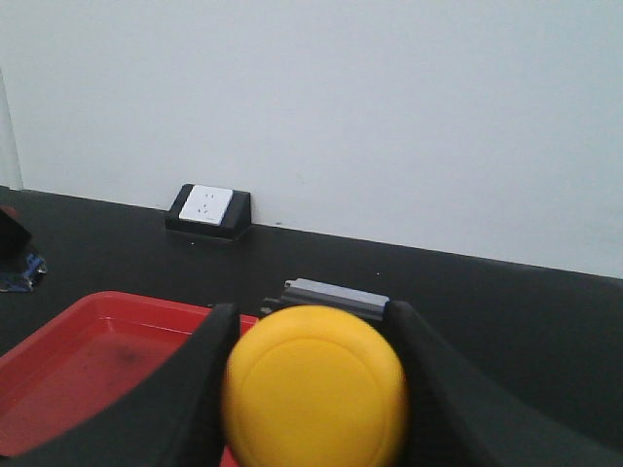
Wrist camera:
**Question:** Is the tray near (89,306) nearer than 0.41 m to the camera or not? (yes/no)
**Answer:** no

**Question:** How far is the socket box near (206,204) away from the tray near (89,306)?
**Answer:** Just about 0.346 m.

**Question:** How far does point (277,33) sit from the yellow button near (314,395)?
**Answer:** I'd say 0.830 m.

